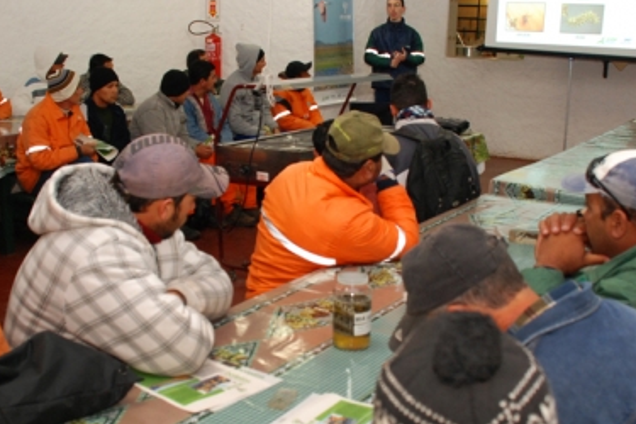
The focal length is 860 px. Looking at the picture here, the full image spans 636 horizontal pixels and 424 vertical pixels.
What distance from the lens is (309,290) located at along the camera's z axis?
2.69 meters

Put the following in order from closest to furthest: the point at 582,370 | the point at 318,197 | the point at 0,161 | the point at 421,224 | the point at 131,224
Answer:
the point at 582,370, the point at 131,224, the point at 318,197, the point at 421,224, the point at 0,161

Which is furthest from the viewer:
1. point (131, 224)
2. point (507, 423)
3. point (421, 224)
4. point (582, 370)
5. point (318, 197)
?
point (421, 224)

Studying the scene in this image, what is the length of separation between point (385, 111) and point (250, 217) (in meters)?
2.23

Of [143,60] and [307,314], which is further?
[143,60]

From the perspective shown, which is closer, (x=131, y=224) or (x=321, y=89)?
(x=131, y=224)

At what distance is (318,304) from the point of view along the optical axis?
8.38 ft

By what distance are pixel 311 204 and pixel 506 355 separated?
197cm

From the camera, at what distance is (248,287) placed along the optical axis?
314cm

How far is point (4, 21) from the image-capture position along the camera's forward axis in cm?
649

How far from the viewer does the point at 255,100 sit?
682 centimetres

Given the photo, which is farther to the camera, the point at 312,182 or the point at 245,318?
the point at 312,182

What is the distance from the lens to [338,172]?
296 centimetres

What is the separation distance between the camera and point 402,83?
14.1 ft

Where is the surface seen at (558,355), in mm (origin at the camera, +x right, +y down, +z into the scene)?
(380, 227, 1367)

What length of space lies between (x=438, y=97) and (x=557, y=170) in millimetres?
5619

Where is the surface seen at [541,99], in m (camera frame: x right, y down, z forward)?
(2.36, -1.18, 9.23)

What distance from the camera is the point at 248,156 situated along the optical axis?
5.37 meters

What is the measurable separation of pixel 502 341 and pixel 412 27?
28.4ft

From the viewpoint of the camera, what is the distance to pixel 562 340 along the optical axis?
138 centimetres

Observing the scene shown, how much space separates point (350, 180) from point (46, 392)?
4.97 feet

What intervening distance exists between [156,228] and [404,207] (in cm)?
120

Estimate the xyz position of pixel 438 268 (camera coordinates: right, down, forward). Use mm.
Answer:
(187, 89, 1343)
